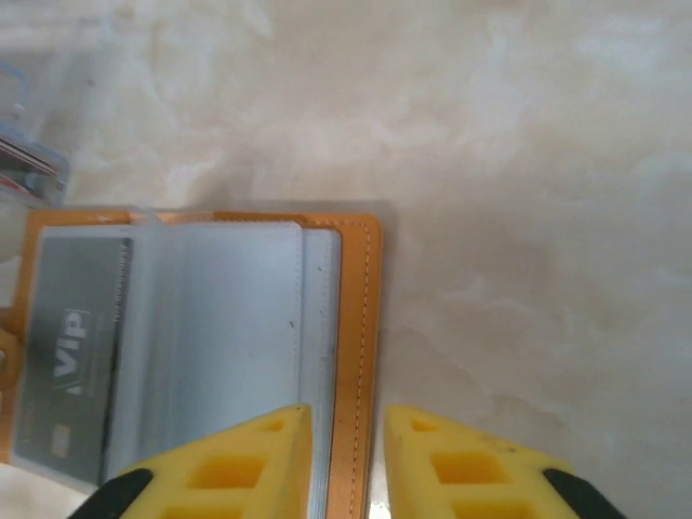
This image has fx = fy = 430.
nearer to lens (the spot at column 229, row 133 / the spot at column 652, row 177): the spot at column 652, row 177
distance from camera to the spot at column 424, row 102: 127 mm
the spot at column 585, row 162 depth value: 110 mm
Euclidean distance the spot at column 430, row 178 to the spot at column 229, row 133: 75 mm
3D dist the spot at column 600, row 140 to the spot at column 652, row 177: 16 mm
